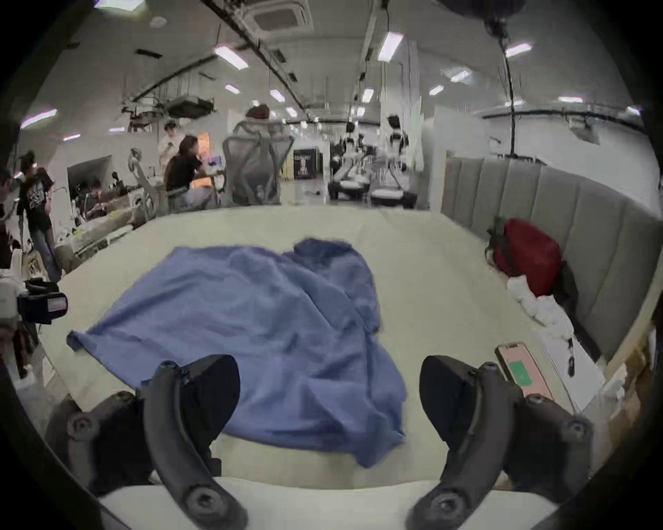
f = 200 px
The depth gap between pixel (x=282, y=272) and the farther pixel (x=179, y=260) is 68 millimeters.
The depth gap between pixel (x=247, y=311) and the farther pixel (x=221, y=118) is 4535 millimeters.
The depth gap between pixel (x=487, y=311) and the farther pixel (x=412, y=100) is 3688 millimeters.
The direct distance between pixel (x=282, y=272) and pixel (x=487, y=311) works out to 435 millimeters.
